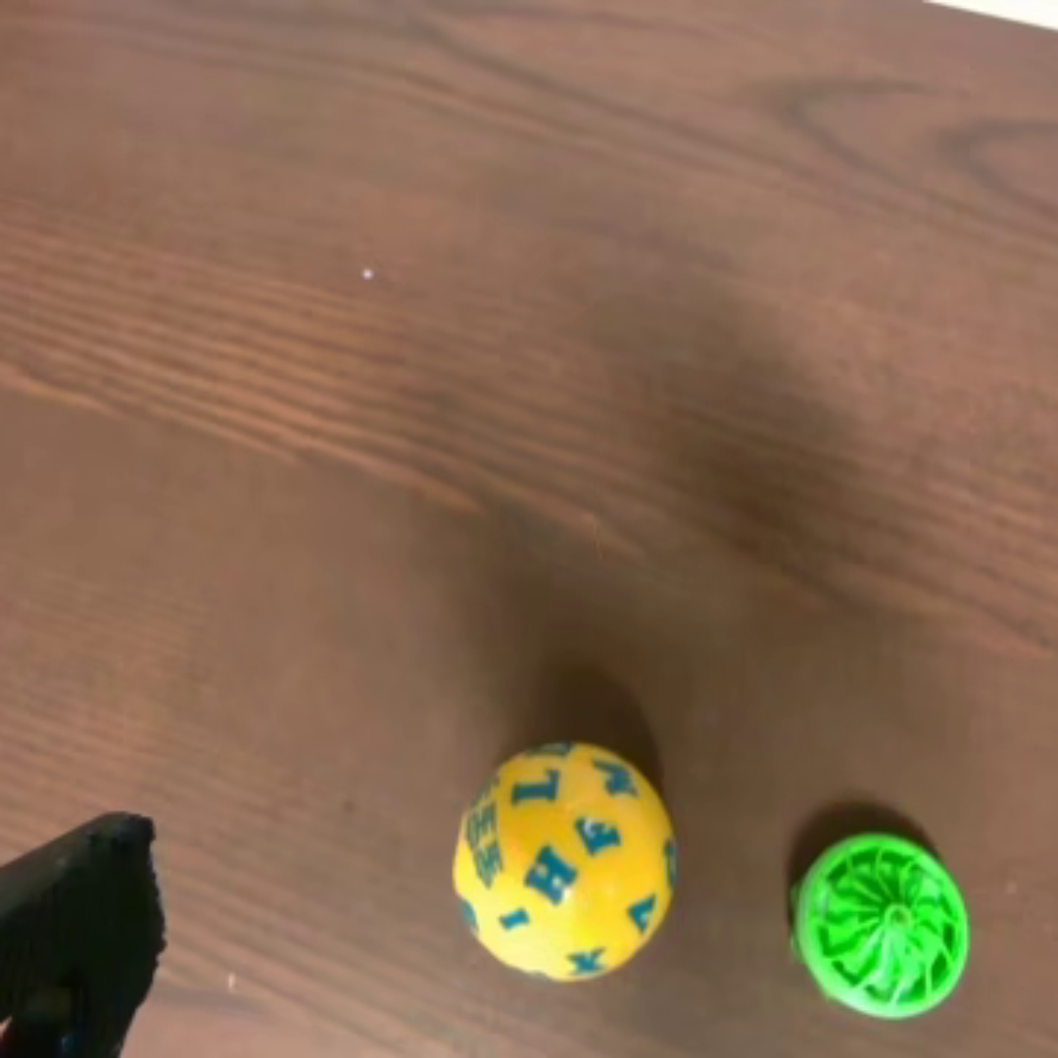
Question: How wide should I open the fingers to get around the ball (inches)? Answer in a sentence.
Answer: The ball is roughly 2.4 inches across.

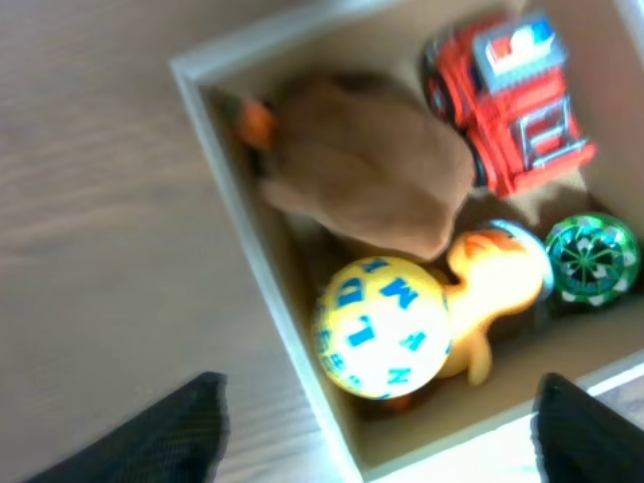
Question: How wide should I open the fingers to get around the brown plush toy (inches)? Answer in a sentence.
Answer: The brown plush toy is roughly 4.5 inches across.

